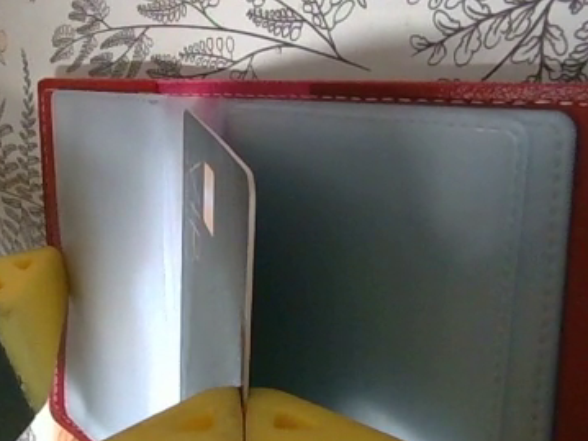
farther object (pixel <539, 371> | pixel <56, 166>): Pixel <56, 166>.
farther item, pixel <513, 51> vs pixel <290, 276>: Pixel <290, 276>.
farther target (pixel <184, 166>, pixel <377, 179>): Pixel <184, 166>.
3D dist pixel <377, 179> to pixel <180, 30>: 65 millimetres.
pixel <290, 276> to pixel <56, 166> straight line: 91 millimetres.
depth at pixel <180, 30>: 139 millimetres.
